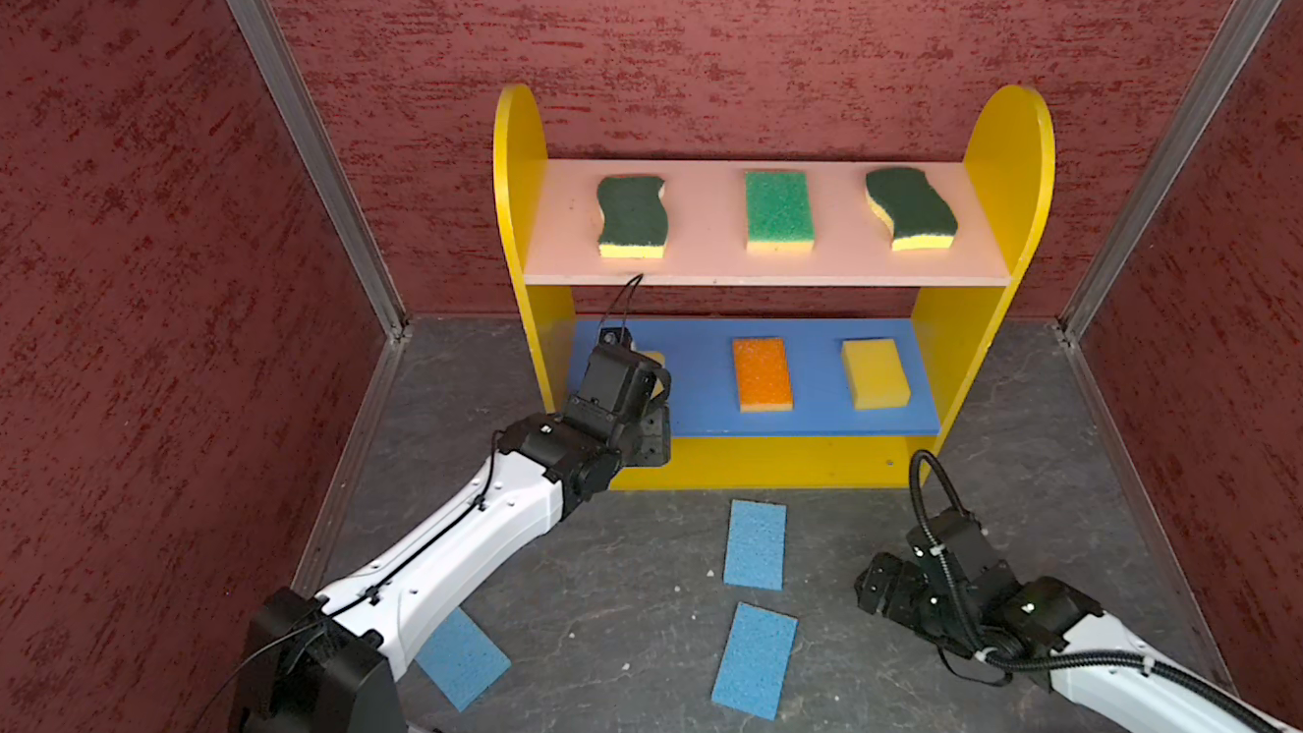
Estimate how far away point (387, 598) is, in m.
0.455
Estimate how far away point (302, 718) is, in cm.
44.8
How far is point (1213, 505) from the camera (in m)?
0.944
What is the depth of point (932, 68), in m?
0.917
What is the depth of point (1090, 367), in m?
1.234
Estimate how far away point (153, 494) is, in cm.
73.3
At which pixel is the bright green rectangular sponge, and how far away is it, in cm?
(779, 219), 73.2 cm
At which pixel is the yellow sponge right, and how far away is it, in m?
(878, 378), 0.941 m
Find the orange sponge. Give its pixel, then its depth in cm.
(763, 368), 95.9 cm
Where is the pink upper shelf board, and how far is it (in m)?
(706, 202), 0.777 m
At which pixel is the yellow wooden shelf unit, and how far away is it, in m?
(518, 132), 0.652 m
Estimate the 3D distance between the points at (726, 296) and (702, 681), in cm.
64.0
